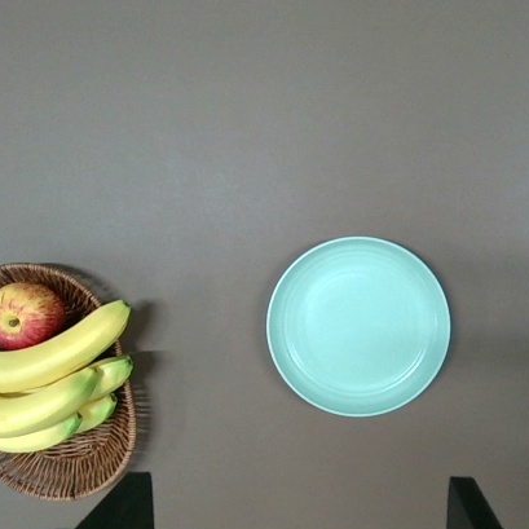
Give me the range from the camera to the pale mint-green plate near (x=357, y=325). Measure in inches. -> 22.2 inches
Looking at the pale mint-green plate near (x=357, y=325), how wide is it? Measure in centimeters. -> 20.0 centimeters
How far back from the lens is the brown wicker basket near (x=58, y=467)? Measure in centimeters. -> 59.9 centimeters
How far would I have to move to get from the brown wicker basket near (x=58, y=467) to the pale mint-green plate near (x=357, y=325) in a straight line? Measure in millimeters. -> 398 millimeters
